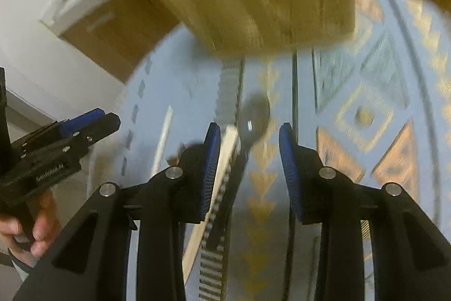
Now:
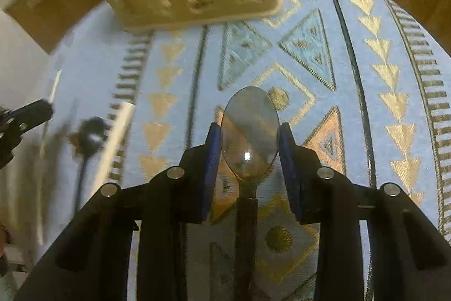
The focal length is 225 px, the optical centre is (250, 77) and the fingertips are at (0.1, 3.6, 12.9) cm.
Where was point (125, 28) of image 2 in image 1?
[212, 55]
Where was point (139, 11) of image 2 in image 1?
[227, 41]
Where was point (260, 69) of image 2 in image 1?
[348, 92]
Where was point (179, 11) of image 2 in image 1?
[268, 40]
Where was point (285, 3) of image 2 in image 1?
[359, 27]
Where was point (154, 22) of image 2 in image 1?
[241, 48]
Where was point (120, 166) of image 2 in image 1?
[228, 184]
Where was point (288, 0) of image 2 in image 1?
[361, 24]
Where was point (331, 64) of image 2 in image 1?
[403, 82]
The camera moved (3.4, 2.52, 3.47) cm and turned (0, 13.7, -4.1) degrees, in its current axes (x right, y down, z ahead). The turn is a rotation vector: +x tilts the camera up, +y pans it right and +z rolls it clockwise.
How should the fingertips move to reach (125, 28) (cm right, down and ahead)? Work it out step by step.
Same point in image 1: (212, 55)
Lens distortion: too large to triangulate
Depth ≈ 23.2 cm
Right of the camera ≈ -14.8 cm
Down from the camera ≈ -5.8 cm
Offset = (right, down, depth) - fingertips = (-14.8, -5.8, 23.2) - (0.1, 3.6, 12.9) = (-14.9, -9.4, 10.3) cm
If I closed now, would that point be between the fingertips? no
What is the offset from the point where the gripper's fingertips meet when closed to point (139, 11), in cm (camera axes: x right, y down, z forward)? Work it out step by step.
Same point in image 1: (227, 41)
Lens distortion: too large to triangulate
Depth ≈ 20.4 cm
Right of the camera ≈ -11.5 cm
Down from the camera ≈ -6.8 cm
Offset = (right, down, depth) - fingertips = (-11.5, -6.8, 20.4) - (0.1, 3.6, 12.9) = (-11.6, -10.4, 7.5) cm
If I closed now, would that point be between the fingertips? no
